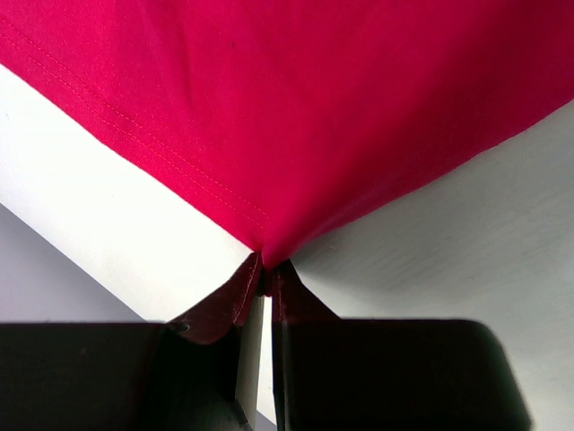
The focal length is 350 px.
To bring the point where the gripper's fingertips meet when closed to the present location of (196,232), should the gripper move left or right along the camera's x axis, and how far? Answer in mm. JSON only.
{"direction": "left", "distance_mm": 36}

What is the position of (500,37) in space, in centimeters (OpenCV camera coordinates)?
(4.3, -3.6, 6.8)

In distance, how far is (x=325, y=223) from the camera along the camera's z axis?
0.11 meters

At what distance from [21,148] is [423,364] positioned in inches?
10.01

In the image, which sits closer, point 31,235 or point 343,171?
point 343,171

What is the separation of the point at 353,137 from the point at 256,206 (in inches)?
2.05

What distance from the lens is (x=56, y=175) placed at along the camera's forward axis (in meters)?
0.21

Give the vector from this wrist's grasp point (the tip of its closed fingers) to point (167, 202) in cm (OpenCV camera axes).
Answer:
(-5.0, -2.6, 1.8)

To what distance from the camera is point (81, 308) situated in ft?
1.01

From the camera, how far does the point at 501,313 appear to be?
10.9 centimetres

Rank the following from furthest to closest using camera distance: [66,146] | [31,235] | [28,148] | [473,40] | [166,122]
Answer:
[31,235] → [28,148] → [66,146] → [166,122] → [473,40]

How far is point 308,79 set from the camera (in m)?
0.09

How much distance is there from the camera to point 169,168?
146 mm

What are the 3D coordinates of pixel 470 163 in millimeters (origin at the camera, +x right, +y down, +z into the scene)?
(46, -14, 86)

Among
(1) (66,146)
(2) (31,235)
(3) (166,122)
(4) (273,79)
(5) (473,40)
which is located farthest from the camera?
(2) (31,235)

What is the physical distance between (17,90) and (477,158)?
8.08 inches

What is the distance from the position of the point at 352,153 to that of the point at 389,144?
11mm

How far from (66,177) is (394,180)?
191 millimetres

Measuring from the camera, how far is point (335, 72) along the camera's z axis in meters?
0.09

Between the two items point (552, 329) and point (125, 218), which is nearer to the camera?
point (552, 329)

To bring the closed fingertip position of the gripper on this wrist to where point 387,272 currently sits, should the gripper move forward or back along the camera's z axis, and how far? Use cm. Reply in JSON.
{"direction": "back", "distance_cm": 2.7}

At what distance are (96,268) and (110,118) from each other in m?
0.17

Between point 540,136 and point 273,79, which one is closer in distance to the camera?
point 540,136

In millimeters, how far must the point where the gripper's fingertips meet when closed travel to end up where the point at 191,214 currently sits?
45

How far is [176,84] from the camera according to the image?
0.12 meters

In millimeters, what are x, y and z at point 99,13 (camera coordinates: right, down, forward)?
(-63, -71, 118)

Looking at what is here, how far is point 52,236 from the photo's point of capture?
0.28 m
